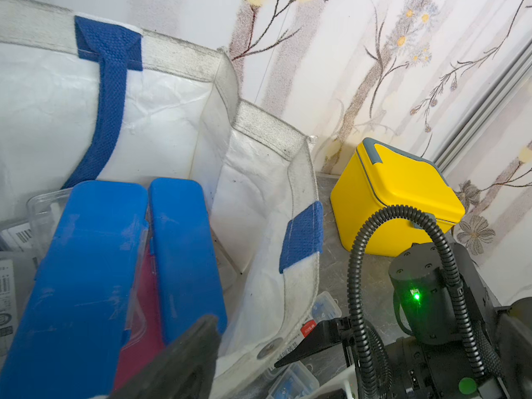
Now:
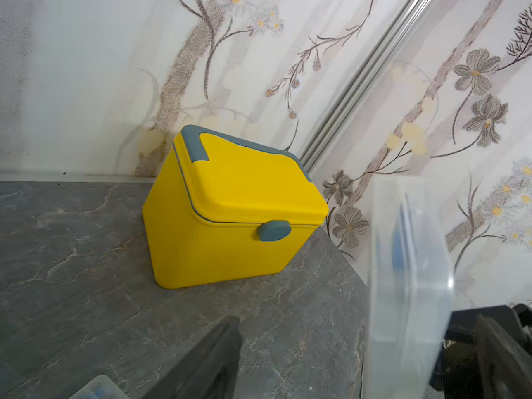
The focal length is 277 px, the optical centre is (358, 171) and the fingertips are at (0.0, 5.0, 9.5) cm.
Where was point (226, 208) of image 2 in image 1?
[397, 198]
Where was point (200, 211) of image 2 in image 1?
[381, 198]
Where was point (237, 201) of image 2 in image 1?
[403, 194]
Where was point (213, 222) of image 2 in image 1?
[389, 207]
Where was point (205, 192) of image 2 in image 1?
[384, 185]
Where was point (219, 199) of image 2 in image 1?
[393, 191]
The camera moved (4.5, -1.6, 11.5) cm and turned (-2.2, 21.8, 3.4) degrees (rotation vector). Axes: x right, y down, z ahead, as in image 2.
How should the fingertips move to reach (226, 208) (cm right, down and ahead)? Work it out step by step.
Same point in image 1: (397, 198)
Lens distortion: small
Without the rotation = (397, 198) rotated by (2.2, -21.8, -3.4) degrees = (291, 188)
Shift in x = 291 - 226 = 65 px
Pixels from centre = 291 - 358 = -67 px
Depth = (focal length × move right - pixels from centre × move ahead) / shift = (277 × 4.5 - (-67) × 11.5) / 65 = (1246.5 - (-770.5)) / 65 = 2017 / 65 = 31.0 cm
Right of the camera ≈ -14.8 cm
Down from the camera ≈ 3.9 cm
From the fingertips = (right, down, depth) - fingertips = (-14.8, 3.9, 31.0) - (0.0, 5.0, 9.5) = (-14.8, -1.1, 21.5) cm
Is that point where the fingertips would close? no
